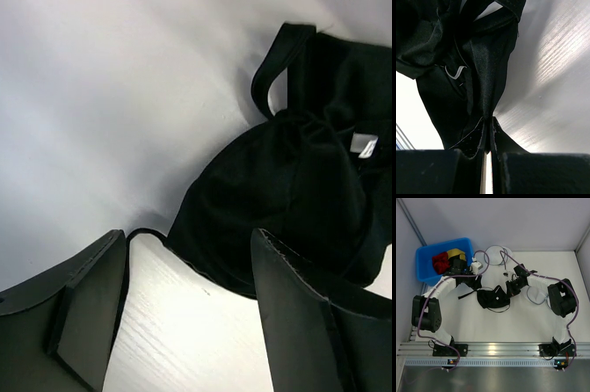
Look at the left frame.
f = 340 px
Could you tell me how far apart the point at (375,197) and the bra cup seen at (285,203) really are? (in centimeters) Approximately 6.4 centimetres.
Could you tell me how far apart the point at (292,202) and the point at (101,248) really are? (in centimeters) Approximately 15.1 centimetres.
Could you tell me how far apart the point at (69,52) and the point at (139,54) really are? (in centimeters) Approximately 4.8 centimetres.
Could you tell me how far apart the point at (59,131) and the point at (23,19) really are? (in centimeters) Approximately 7.9 centimetres.
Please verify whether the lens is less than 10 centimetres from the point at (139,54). Nope.
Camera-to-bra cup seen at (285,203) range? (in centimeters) Approximately 23.3 centimetres.
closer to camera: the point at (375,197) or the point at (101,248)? The point at (101,248).
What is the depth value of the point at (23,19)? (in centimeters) Approximately 22.7 centimetres.
